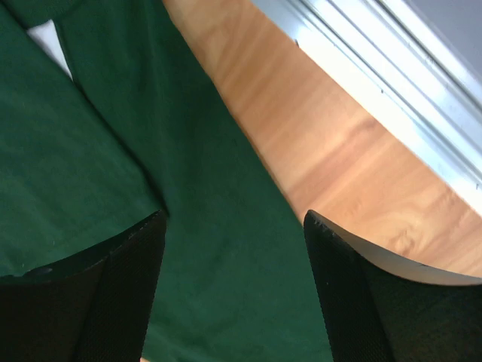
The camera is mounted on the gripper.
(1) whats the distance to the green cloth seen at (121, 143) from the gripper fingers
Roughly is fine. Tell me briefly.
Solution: Looks like 107 millimetres.
